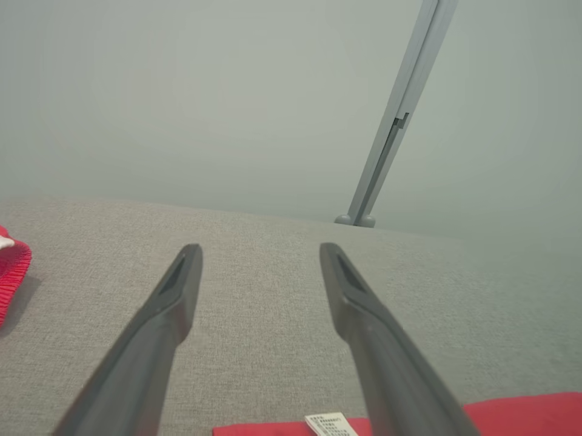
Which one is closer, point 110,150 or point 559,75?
point 110,150

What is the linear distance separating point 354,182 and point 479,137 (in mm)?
302

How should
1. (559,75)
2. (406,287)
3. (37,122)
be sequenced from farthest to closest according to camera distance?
(559,75)
(37,122)
(406,287)

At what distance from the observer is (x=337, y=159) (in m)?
0.69

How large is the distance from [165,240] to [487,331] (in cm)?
34.3

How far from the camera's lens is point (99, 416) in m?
0.05

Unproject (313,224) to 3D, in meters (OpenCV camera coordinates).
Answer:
(0.033, 0.010, 0.433)

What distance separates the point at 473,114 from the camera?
690 mm

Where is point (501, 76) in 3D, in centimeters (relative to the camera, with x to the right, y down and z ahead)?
(44.2, -29.8, 65.6)

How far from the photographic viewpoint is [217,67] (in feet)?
1.84

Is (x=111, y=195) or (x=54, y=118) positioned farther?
(x=111, y=195)

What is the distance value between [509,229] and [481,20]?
557mm

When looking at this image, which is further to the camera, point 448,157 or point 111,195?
point 448,157

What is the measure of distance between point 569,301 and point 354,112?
47.4 centimetres

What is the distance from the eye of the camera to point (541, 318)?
336 mm

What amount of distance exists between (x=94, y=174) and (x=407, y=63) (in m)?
0.69

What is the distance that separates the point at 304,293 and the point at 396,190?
0.56 metres

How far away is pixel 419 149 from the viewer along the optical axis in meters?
0.72

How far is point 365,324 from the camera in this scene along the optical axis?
0.237 ft

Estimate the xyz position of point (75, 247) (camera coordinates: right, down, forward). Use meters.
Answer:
(-0.216, 0.030, 0.280)

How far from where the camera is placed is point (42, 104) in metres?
0.54

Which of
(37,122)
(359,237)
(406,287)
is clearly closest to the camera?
(406,287)

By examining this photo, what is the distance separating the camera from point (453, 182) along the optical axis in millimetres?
775
